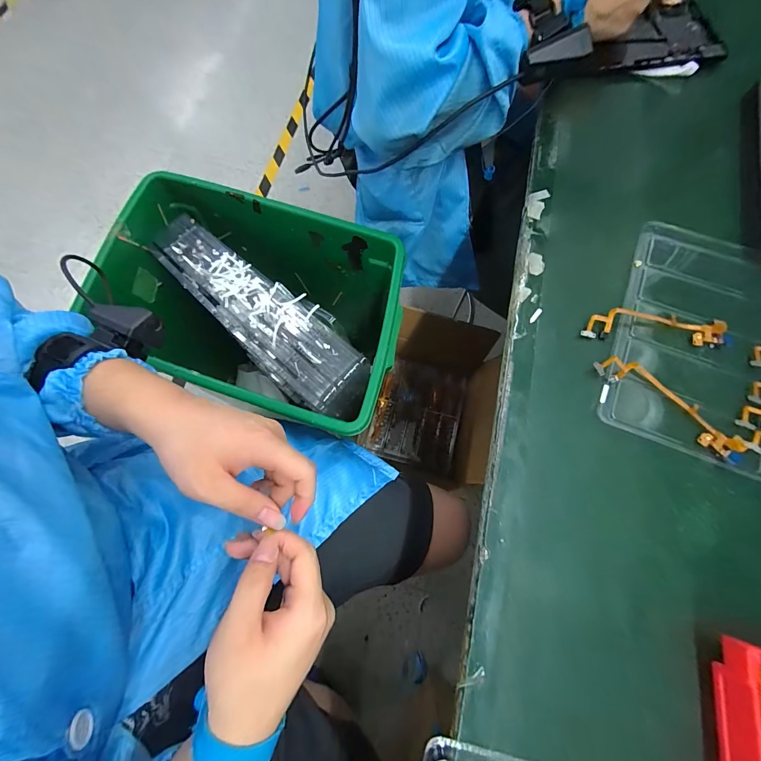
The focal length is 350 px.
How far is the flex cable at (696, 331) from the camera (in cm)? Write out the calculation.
Endpoints: (588, 322), (727, 332)
Physical size ≈ 12.8 cm
Size in the image = √((727 − 588)² + (332 − 322)²) = 139 px
Depth = focal length × physical size ÷ size in the image = 350 × 12.8 ÷ 139 = 32.2 cm
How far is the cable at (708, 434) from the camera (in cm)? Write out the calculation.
Endpoints: (603, 361), (741, 459)
Physical size ≈ 14.5 cm
Size in the image = √((741 − 603)² + (459 − 361)²) = 169 px
Depth = focal length × physical size ÷ size in the image = 350 × 14.5 ÷ 169 = 30.0 cm
